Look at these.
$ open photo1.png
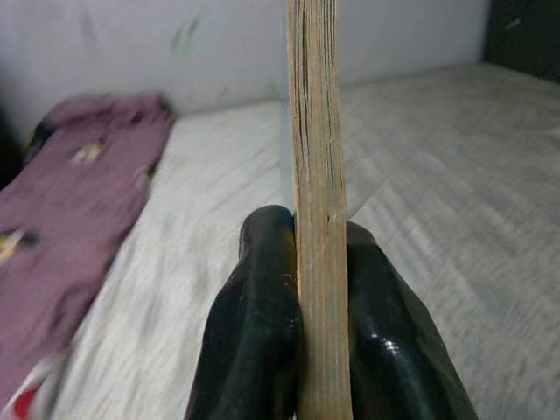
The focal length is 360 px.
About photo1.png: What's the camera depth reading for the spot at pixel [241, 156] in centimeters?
101.3

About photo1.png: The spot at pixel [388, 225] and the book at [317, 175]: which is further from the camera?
spot at pixel [388, 225]

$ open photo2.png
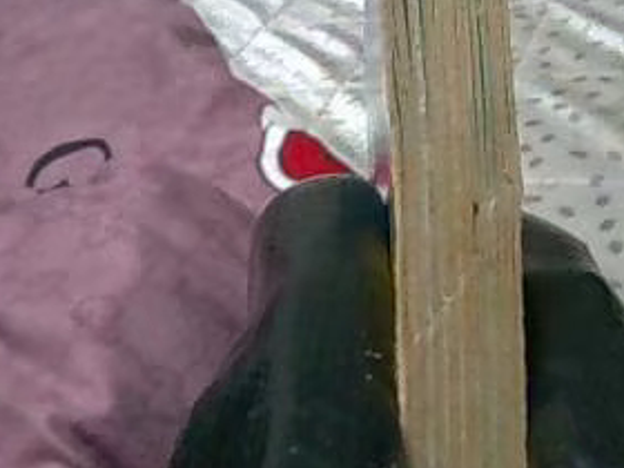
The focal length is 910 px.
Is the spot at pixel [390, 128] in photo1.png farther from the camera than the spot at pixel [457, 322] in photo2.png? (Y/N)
Y.

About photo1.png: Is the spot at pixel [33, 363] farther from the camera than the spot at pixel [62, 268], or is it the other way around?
spot at pixel [62, 268]

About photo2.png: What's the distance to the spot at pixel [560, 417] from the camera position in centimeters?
6.2

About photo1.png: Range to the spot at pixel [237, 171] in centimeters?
93.9

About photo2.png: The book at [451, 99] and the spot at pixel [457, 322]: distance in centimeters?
1.7

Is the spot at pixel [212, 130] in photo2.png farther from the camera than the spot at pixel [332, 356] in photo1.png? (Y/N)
Y.

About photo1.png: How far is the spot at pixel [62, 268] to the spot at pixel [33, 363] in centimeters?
21.2

